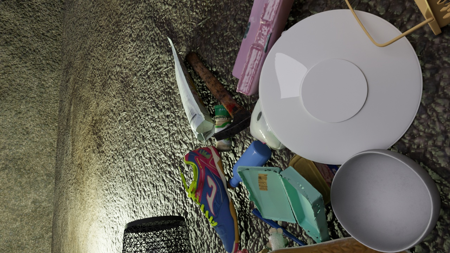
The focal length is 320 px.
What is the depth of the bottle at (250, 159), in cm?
68.3
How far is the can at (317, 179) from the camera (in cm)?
53.5
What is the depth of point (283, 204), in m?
0.490
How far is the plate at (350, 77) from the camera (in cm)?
46.8
